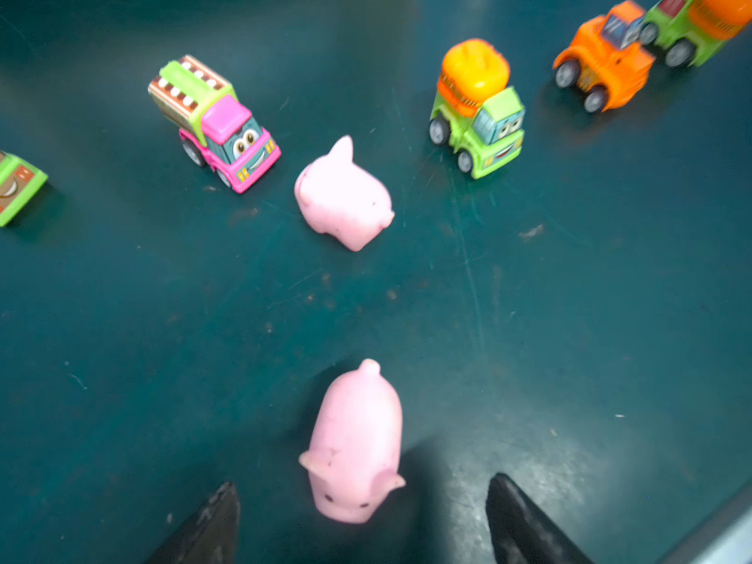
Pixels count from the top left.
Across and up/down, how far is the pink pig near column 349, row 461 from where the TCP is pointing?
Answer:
left: 0.2 cm and up: 0.6 cm
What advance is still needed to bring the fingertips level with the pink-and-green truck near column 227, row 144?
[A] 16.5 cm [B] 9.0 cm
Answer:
B
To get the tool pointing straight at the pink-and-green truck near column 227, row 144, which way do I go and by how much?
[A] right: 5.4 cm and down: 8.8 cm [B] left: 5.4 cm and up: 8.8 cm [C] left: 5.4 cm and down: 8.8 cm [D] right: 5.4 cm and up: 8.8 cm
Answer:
B
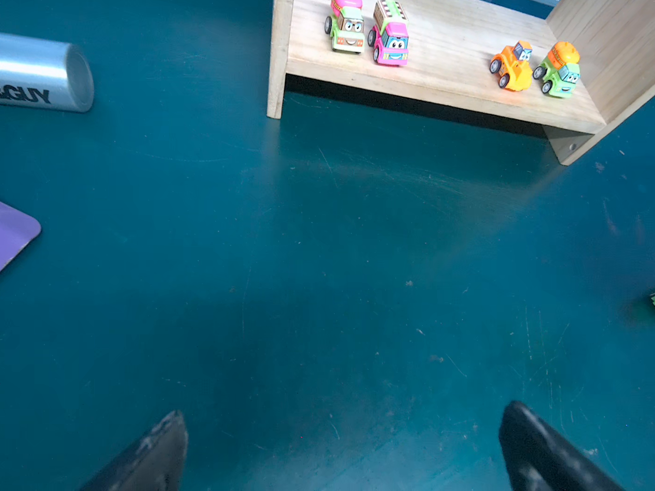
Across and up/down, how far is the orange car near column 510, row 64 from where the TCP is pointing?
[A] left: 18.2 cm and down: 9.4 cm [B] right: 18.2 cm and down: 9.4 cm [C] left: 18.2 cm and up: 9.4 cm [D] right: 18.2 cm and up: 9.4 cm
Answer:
D
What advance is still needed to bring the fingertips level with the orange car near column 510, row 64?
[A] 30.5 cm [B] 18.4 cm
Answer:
A
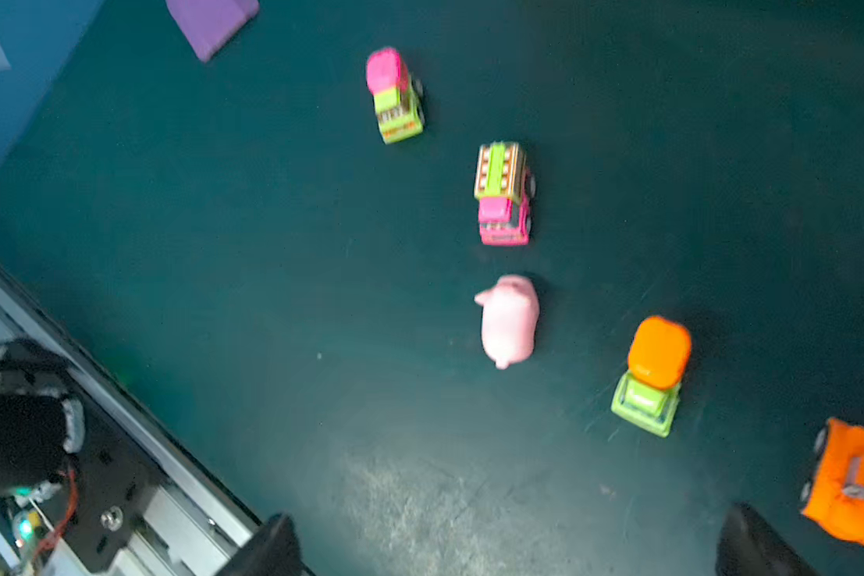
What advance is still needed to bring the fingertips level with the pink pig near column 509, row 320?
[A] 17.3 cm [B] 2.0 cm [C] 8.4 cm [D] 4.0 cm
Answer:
A
